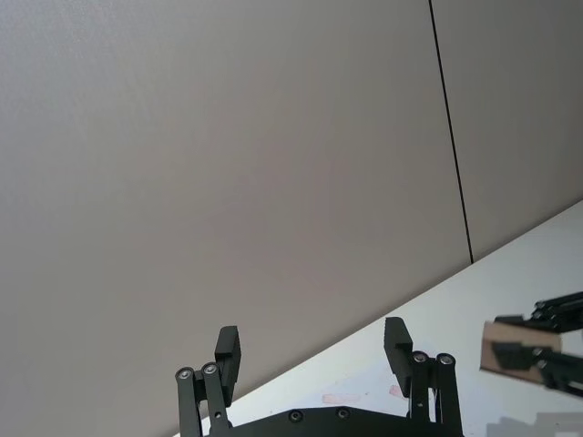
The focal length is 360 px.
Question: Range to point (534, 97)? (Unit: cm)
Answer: 58.1 cm

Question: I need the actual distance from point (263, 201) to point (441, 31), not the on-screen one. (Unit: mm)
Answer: 340 mm

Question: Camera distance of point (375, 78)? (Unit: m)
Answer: 0.454 m

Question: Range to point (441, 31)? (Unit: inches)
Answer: 19.0 in

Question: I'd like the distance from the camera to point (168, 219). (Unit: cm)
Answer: 37.8 cm

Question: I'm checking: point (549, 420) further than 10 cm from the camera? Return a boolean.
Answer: true

